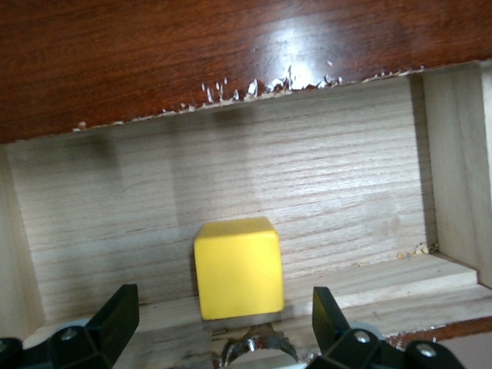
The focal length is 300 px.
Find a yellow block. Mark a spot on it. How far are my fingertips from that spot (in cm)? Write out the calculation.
Where the fingertips would meet: pixel (228, 293), depth ≈ 16.4 cm
Yellow block: pixel (238, 261), depth ≈ 17.7 cm
Ahead = object depth − fingertip depth = 17.7 − 16.4 = 1.3 cm
Right of the fingertips ≈ 0.5 cm
Down from the fingertips ≈ -1.4 cm
Distance = √(ahead² + right² + down²) = √(1.3² + 0.5² + (-1.4)²) = 2.0 cm
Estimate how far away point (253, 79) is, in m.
0.133
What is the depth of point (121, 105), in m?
0.131
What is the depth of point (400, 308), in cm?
18.4
